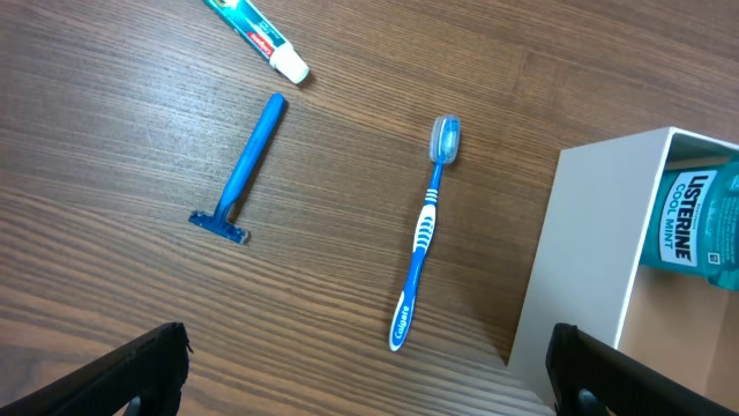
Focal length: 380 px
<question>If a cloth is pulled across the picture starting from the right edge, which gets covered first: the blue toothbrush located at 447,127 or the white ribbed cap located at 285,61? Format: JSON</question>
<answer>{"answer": "the blue toothbrush"}</answer>
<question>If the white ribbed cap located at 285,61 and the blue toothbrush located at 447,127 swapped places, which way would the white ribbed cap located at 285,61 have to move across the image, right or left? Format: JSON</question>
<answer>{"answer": "right"}</answer>
